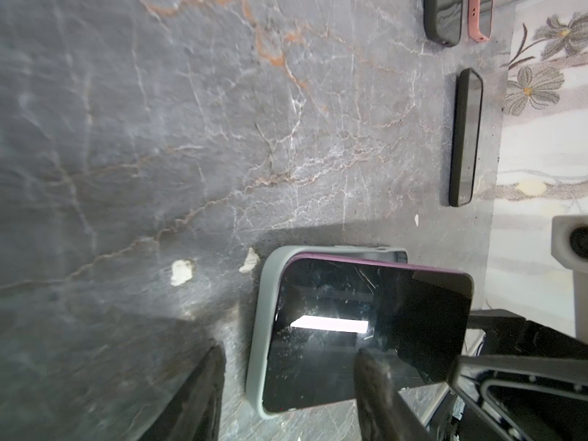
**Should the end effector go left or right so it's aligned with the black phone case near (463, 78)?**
right

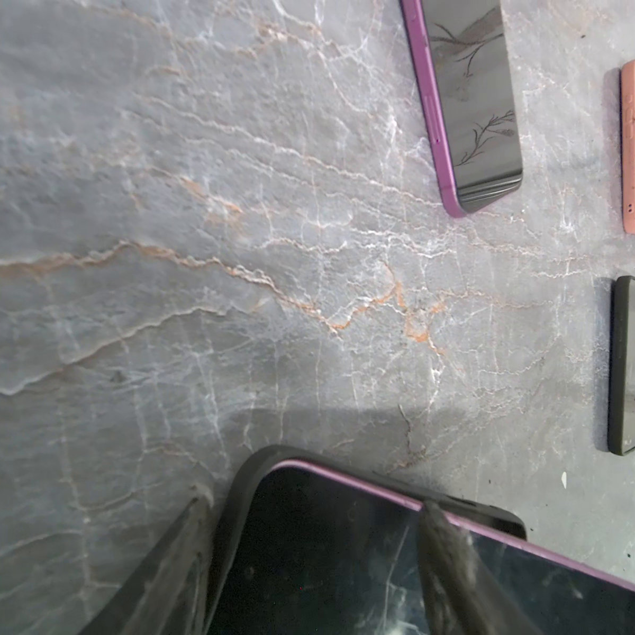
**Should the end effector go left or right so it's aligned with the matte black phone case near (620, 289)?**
right

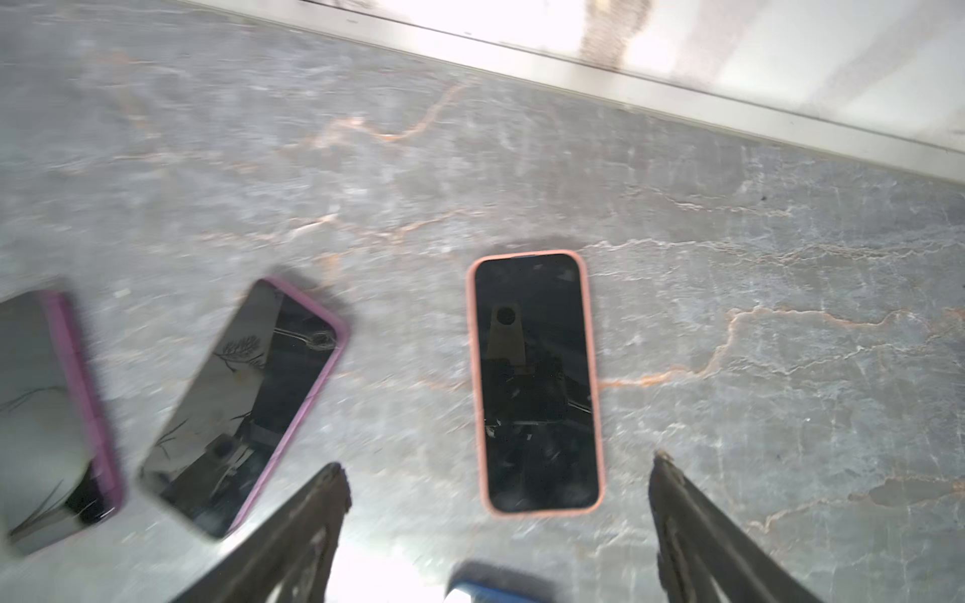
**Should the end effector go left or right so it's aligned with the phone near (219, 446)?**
left

